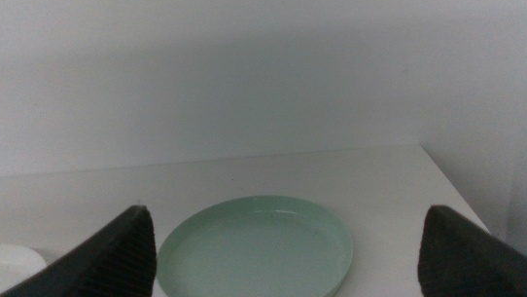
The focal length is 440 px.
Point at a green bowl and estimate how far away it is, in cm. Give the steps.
Location: (263, 246)
Edges: (161, 246), (352, 246)
Apparent span = 352 − 161 = 191 px
Actual span ≈ 19.3 cm
Distance from the camera = focal length × actual span ÷ apparent span = 440 × 19.3 ÷ 191 = 44.5 cm
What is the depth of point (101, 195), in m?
0.596
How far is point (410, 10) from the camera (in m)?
0.598
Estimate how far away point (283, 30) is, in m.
0.610
